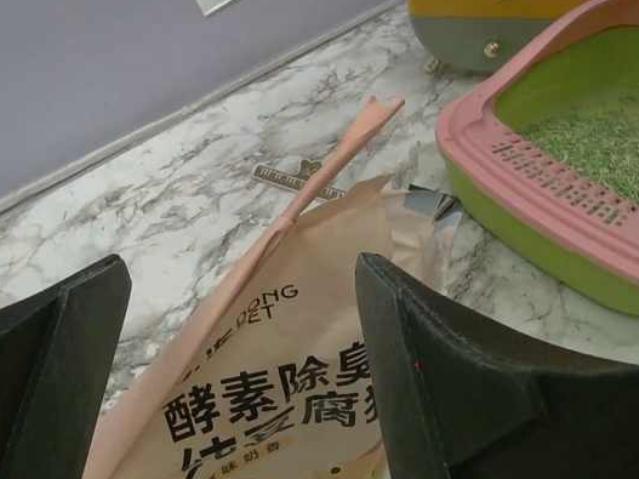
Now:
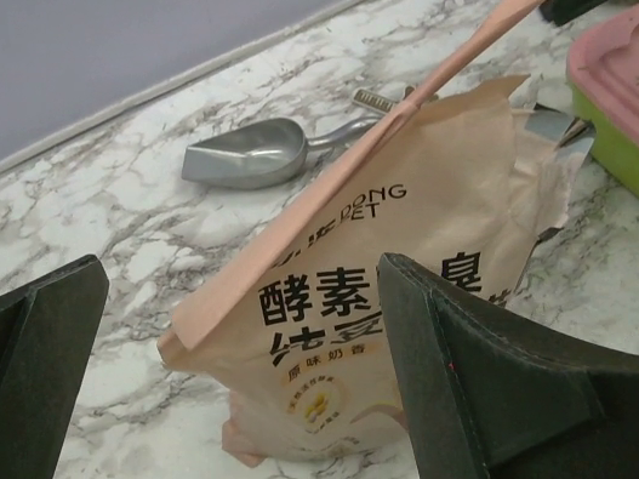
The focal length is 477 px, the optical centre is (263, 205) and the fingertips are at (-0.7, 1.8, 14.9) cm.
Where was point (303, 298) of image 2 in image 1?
[210, 408]
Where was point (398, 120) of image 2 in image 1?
[277, 235]
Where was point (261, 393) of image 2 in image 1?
out of view
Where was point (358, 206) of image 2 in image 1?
[253, 310]
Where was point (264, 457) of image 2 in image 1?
out of view
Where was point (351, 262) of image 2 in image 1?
[253, 365]
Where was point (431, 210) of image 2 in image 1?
[322, 304]
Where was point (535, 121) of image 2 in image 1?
[411, 200]
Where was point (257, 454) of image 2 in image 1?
out of view
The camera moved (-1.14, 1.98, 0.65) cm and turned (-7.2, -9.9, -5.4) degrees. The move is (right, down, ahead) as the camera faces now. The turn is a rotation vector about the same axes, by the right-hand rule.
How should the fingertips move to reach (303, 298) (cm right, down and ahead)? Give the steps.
In image 1: (210, 408)
Lens distortion: small
With the camera's turn undone = (210, 408) rotated by (7.2, 9.9, 5.4) degrees = (278, 338)
Disparity in y = 338 - 298 = 40 px
Pixels from centre = 338 - 205 = 133 px
Depth = (focal length × move down - pixels from centre × move ahead) / disparity = (477 × 1.98 - 133 × 0.65) / 40 = (944.46 - 86.45) / 40 = 858.01 / 40 = 21.5 cm
Right of the camera = (x - centre x) × depth / focal length = (303 - 263) × 21.5 / 477 = 1.8 cm
Down from the camera = (y - centre y) × depth / focal length = (298 - 205) × 21.5 / 477 = 4.2 cm
Offset = (right, down, depth) - fingertips = (1.8, 4.2, 21.5) - (-0.7, 1.8, 14.9) = (2.5, 2.4, 6.6) cm
Between the fingers? no
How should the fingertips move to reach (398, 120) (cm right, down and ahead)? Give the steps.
In image 1: (277, 235)
Lens distortion: small
With the camera's turn undone = (277, 235) rotated by (7.2, 9.9, 5.4) degrees = (361, 180)
Disparity in y = 180 - 120 = 60 px
Pixels from centre = 180 - 205 = -25 px
Depth = (focal length × move down - pixels from centre × move ahead) / disparity = (477 × 1.98 - (-25) × 0.65) / 60 = (944.46 - (-16.25)) / 60 = 960.71 / 60 = 16.0 cm
Right of the camera = (x - centre x) × depth / focal length = (398 - 263) × 16.0 / 477 = 4.5 cm
Down from the camera = (y - centre y) × depth / focal length = (120 - 205) × 16.0 / 477 = -2.9 cm
Offset = (right, down, depth) - fingertips = (4.5, -2.9, 16.0) - (-0.7, 1.8, 14.9) = (5.2, -4.7, 1.1) cm
Between the fingers? no
